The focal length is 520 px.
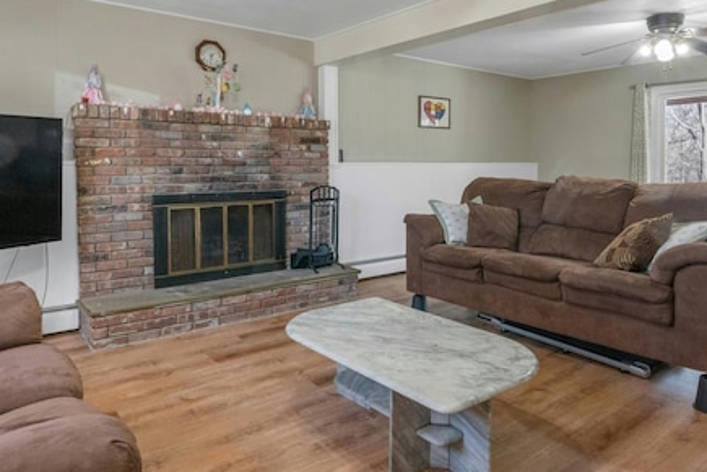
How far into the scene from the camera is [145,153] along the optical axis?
152 inches

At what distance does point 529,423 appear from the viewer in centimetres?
238

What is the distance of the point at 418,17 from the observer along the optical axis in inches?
145

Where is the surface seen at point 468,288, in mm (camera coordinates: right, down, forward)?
(822, 366, 3652)

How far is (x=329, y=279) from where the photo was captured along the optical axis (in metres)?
4.38

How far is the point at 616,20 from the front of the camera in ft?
12.9

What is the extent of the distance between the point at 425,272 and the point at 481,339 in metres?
1.73

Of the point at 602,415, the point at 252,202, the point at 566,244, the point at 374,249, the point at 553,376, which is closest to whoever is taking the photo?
the point at 602,415

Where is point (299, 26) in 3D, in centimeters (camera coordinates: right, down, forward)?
(-46, -180, 435)

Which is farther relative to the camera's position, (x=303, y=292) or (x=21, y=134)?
(x=303, y=292)

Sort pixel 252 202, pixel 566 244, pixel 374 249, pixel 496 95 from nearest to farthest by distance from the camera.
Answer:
pixel 566 244 < pixel 252 202 < pixel 374 249 < pixel 496 95

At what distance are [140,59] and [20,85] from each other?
81 cm

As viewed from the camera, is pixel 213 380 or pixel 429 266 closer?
pixel 213 380

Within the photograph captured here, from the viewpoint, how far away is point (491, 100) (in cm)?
639

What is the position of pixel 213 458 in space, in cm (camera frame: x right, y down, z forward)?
(-55, 88, 220)

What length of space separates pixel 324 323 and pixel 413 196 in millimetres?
3416

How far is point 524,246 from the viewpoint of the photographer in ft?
13.0

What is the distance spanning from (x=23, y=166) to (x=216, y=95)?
5.17ft

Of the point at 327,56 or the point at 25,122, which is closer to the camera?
the point at 25,122

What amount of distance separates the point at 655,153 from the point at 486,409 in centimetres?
503

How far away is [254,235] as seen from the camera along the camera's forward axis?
4461mm

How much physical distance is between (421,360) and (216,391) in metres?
1.28

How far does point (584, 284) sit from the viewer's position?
2.88 metres
